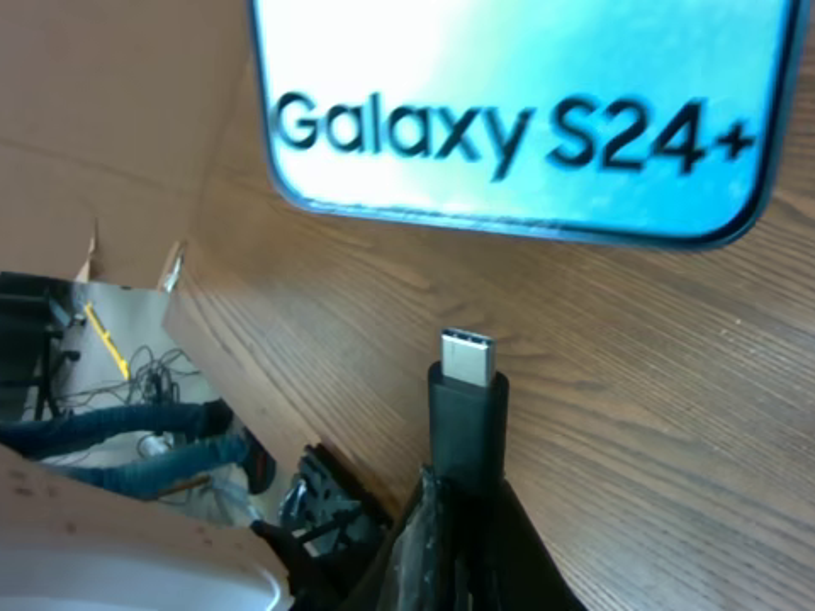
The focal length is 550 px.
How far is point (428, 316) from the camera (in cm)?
49.6
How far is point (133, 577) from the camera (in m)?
0.257
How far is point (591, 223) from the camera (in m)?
0.074
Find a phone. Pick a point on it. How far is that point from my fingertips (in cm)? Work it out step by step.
Where the fingertips would meet: pixel (477, 506), depth ≈ 9.5 cm
Phone: pixel (561, 119), depth ≈ 7.1 cm
Ahead = object depth − fingertip depth = 7.1 − 9.5 = -2.4 cm
Right of the fingertips ≈ 1.1 cm
Down from the fingertips ≈ -5.9 cm
Distance = √(ahead² + right² + down²) = √((-2.4)² + 1.1² + (-5.9)²) = 6.5 cm
